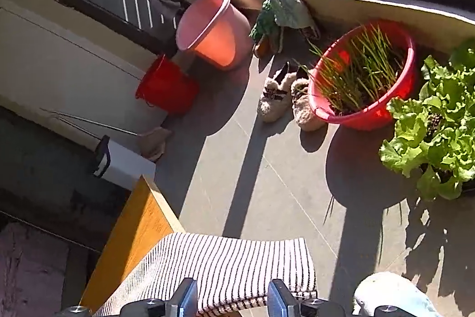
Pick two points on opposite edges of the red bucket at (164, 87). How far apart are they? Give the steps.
True size: about 26.3 cm
Opposite edges: (159, 107), (179, 67)
Apparent size = sqrt((179 - 159)^2 + (107 - 67)^2) = 45 px
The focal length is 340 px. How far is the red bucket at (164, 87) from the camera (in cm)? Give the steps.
Distance = focal length * true size / apparent size = 340 * 26.3 / 45 = 198.7 cm
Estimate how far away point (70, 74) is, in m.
1.907
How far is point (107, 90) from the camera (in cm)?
202.6
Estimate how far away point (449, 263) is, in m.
0.516
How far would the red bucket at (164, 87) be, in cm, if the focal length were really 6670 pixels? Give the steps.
Distance = focal length * true size / apparent size = 6670 * 26.3 / 45 = 3898.2 cm
